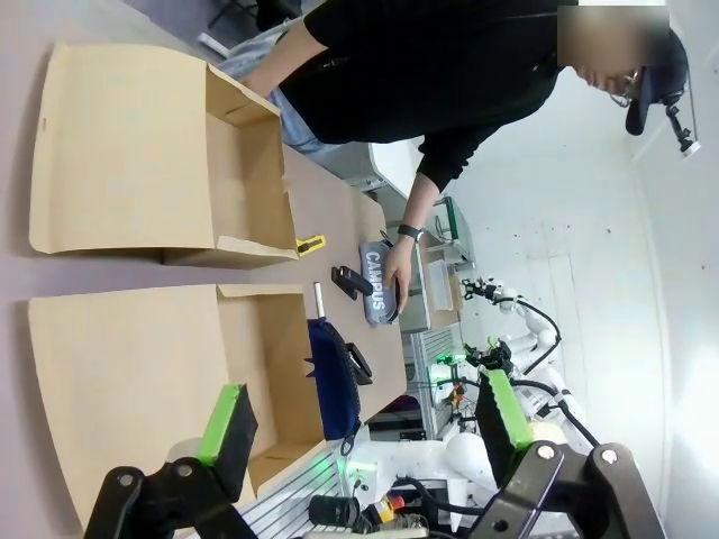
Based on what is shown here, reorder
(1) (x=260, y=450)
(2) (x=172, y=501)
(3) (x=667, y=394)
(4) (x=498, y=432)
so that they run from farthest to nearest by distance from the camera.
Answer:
(3) (x=667, y=394) > (1) (x=260, y=450) > (4) (x=498, y=432) > (2) (x=172, y=501)

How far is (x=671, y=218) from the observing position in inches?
91.74

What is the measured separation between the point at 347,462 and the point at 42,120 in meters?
1.058

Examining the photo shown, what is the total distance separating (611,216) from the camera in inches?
107.90

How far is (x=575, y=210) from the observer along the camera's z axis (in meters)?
2.847

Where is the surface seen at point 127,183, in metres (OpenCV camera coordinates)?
(-0.229, -0.091, 0.352)

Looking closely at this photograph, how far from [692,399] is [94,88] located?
3.392 metres

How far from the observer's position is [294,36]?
64.0cm

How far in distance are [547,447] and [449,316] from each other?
7.922ft

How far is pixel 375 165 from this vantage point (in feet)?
4.680

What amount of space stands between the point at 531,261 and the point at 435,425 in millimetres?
1552

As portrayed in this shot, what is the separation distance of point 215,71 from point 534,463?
520mm

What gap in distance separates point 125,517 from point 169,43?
0.625 metres

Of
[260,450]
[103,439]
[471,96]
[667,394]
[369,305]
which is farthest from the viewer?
[667,394]

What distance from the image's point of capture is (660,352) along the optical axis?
2506 mm

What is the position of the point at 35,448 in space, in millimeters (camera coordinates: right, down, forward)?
(-283, 151, 250)

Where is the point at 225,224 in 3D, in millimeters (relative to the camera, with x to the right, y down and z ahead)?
(-192, -74, 560)

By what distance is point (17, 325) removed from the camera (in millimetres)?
263

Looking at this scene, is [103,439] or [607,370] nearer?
[103,439]

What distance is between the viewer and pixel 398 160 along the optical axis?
1.702 m

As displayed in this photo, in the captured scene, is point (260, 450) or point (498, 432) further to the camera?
point (260, 450)

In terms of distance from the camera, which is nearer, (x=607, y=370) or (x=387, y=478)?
(x=387, y=478)

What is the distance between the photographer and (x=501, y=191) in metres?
3.070
